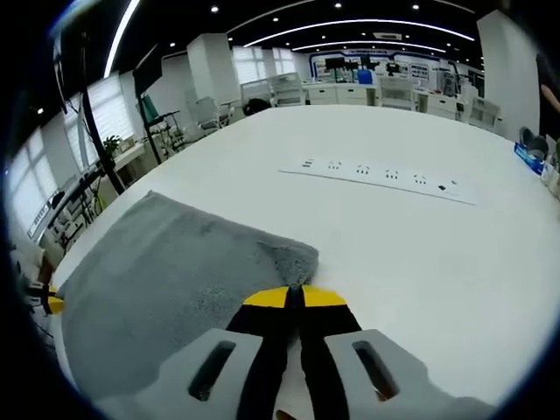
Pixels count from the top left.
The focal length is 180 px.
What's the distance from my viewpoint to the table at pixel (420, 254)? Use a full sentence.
The table at pixel (420, 254) lies at roughly 12.7 cm from the camera.

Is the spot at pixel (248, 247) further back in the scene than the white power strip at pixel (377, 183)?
No.

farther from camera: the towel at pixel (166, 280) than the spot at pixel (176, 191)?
No.

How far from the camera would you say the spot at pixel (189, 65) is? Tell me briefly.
The depth of the spot at pixel (189, 65) is 325.5 cm.

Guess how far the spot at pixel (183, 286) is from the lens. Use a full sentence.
Seen from the camera, the spot at pixel (183, 286) lies at a depth of 13.0 cm.

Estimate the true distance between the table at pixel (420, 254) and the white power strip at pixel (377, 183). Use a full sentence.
Between the table at pixel (420, 254) and the white power strip at pixel (377, 183), the distance is 11.3 cm.

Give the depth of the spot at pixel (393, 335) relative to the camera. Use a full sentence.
The distance between the lens and the spot at pixel (393, 335) is 8.4 cm.

